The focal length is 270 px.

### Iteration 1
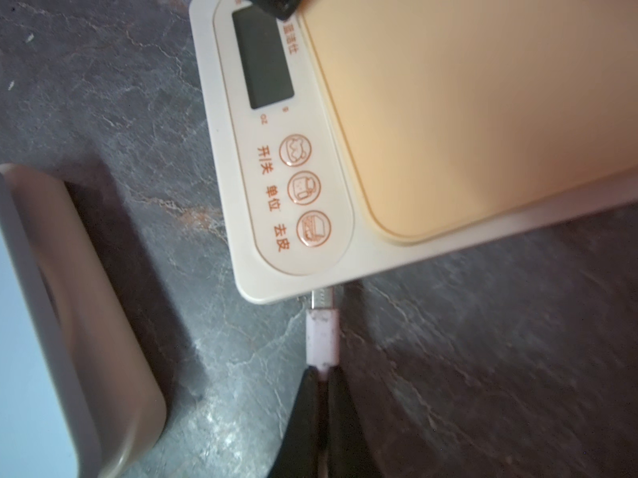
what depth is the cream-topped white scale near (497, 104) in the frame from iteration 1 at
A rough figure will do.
8 centimeters


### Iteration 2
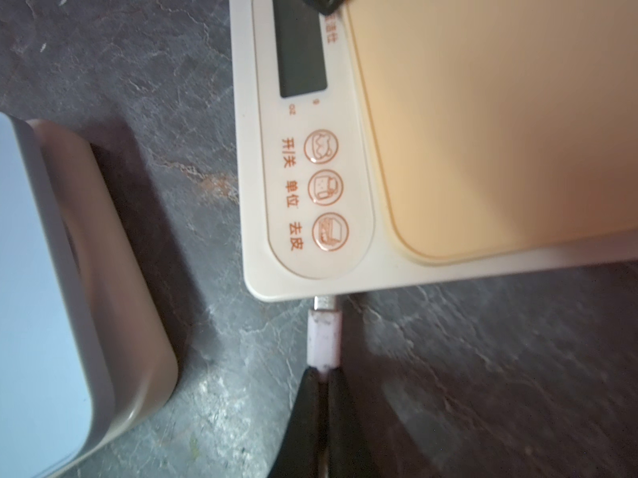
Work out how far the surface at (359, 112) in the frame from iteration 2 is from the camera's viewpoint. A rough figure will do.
9 centimeters

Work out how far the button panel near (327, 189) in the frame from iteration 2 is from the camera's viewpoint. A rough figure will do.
9 centimeters

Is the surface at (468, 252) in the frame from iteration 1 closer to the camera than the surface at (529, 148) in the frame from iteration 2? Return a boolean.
false

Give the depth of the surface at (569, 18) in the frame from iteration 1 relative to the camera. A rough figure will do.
8 centimeters

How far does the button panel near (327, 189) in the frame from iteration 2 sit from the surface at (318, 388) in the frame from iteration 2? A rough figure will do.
6 centimeters

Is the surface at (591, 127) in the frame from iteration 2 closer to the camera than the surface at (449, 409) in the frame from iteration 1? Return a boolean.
true

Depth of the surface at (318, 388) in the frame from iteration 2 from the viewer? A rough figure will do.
9 centimeters

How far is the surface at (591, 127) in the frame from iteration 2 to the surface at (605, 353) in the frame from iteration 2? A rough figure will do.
7 centimeters

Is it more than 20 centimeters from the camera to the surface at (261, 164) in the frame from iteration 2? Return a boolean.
false

